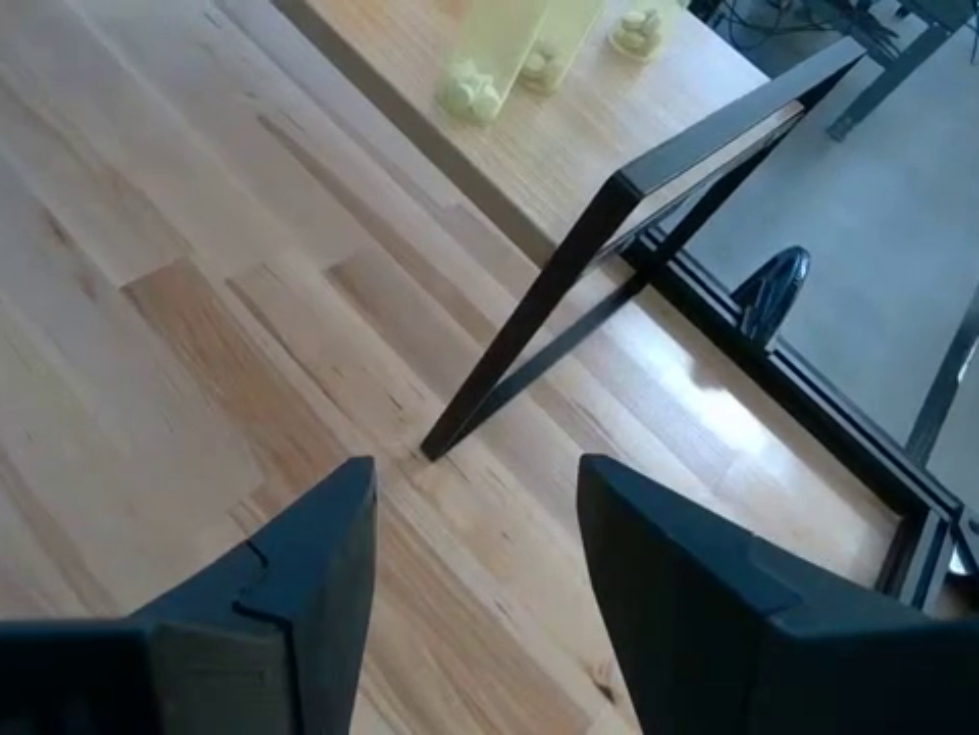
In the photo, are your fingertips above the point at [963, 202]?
no
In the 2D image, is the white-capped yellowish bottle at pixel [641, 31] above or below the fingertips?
above
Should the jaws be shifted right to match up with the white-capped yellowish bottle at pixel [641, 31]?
yes
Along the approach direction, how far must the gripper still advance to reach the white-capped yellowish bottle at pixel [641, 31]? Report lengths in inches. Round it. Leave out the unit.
8
